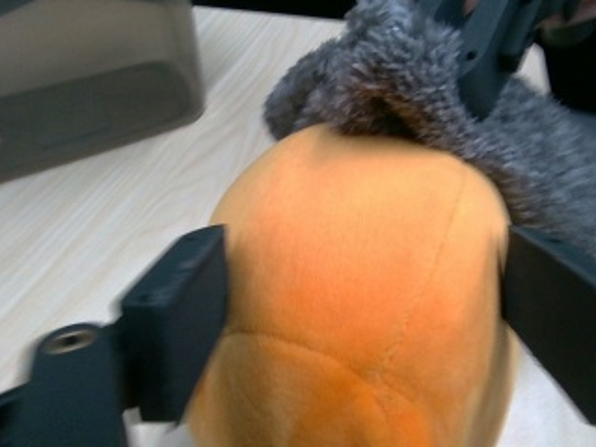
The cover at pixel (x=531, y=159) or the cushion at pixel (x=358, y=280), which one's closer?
The cushion
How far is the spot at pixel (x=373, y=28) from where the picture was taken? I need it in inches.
Around 4.0 inches
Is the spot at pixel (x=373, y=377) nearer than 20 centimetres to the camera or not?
Yes
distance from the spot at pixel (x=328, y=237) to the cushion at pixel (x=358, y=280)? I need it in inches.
Around 0.7 inches
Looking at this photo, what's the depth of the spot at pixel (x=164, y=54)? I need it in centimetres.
Around 28.2 centimetres
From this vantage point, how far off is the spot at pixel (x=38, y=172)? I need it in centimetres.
Around 29.7 centimetres
